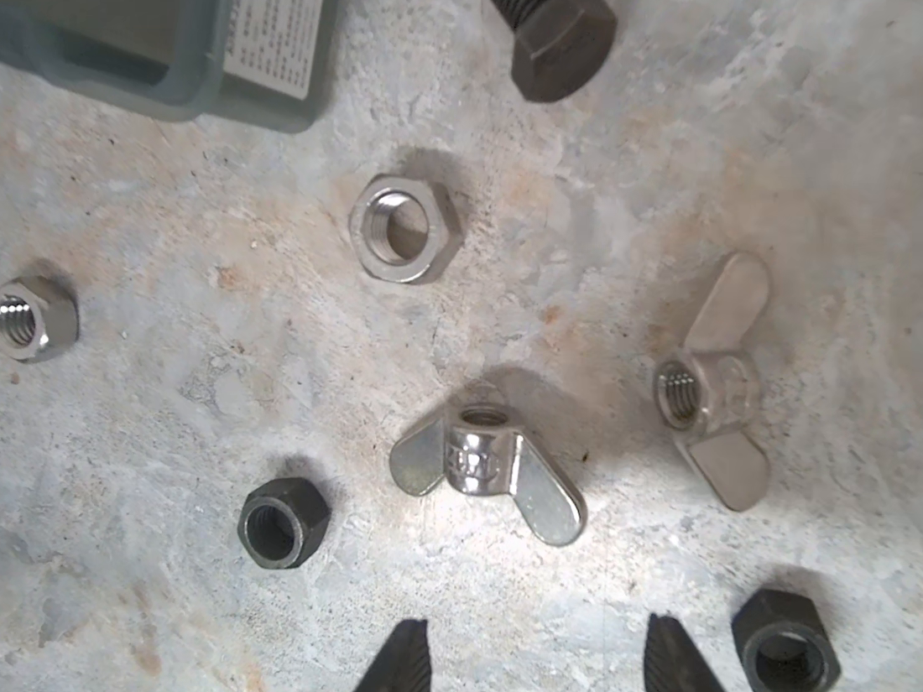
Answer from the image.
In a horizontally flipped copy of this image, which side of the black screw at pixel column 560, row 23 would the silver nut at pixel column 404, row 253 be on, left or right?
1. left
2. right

2. right

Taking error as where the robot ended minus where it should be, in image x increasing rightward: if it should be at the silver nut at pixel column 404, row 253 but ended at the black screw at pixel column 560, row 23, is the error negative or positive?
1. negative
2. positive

2. positive

